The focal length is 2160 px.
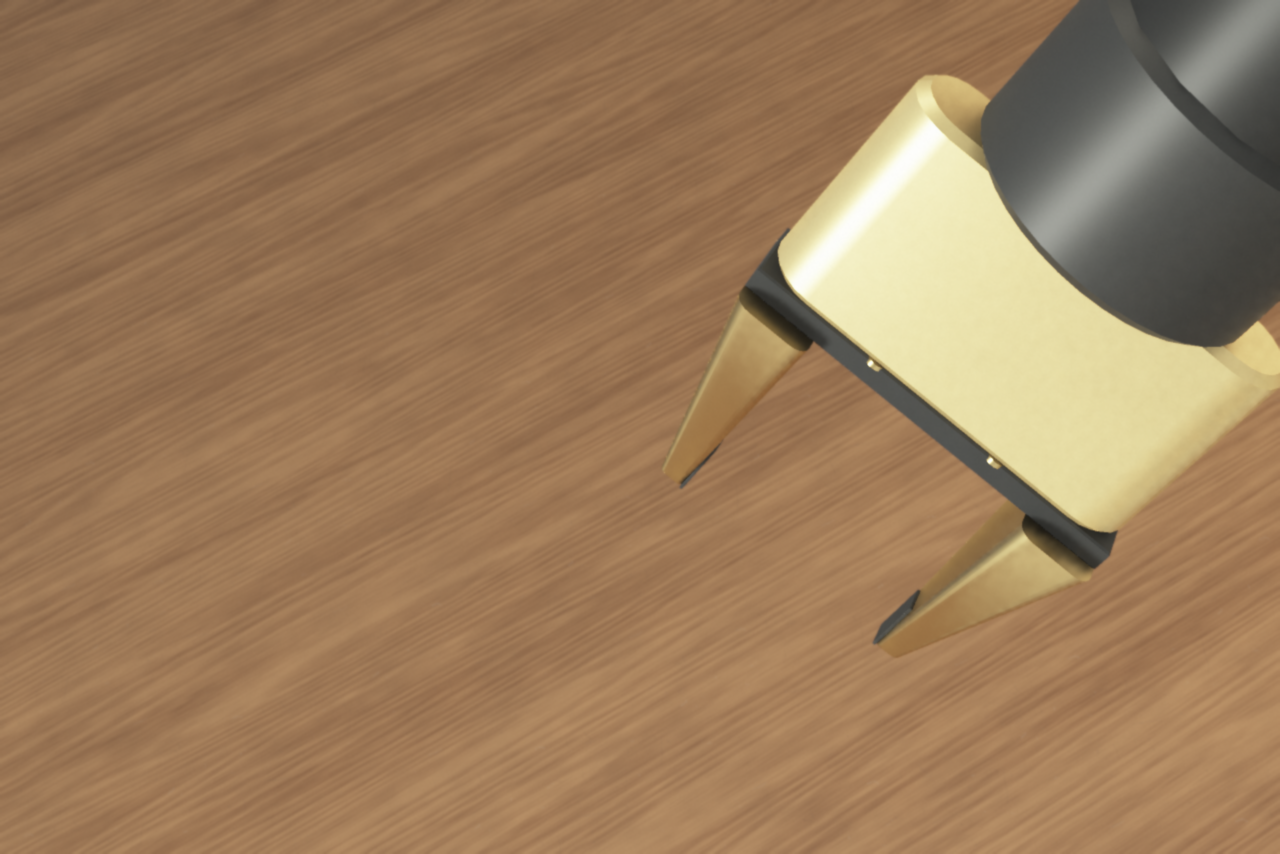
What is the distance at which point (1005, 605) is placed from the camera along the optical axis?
48.8 centimetres

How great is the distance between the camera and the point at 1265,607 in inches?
62.71

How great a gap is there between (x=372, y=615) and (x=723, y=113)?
0.67 m

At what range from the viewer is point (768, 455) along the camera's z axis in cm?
179.8

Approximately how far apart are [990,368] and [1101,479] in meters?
0.03

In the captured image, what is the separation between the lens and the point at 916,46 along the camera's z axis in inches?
84.79

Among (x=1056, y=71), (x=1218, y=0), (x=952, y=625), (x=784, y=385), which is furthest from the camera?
(x=784, y=385)

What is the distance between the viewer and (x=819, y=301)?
46.8 centimetres

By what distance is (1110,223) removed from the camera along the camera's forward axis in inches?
16.18

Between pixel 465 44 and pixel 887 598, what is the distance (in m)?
0.92

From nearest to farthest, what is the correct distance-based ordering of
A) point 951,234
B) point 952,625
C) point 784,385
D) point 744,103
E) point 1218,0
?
point 1218,0 < point 951,234 < point 952,625 < point 784,385 < point 744,103

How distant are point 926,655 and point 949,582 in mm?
1143

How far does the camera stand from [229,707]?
1717 millimetres

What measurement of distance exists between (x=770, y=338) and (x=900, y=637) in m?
0.09

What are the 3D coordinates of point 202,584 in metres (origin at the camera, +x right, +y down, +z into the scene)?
(-0.368, 0.132, 1.818)

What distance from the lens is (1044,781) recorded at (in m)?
1.52

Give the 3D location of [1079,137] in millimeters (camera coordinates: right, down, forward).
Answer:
(84, -55, 411)

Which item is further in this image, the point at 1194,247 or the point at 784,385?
the point at 784,385

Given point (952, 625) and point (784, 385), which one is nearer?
point (952, 625)

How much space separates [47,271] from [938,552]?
988 millimetres

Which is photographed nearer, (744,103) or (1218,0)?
(1218,0)

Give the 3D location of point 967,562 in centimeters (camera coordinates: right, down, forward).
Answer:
(7.5, 3.1, 49.4)

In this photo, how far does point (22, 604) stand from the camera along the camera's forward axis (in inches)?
72.54
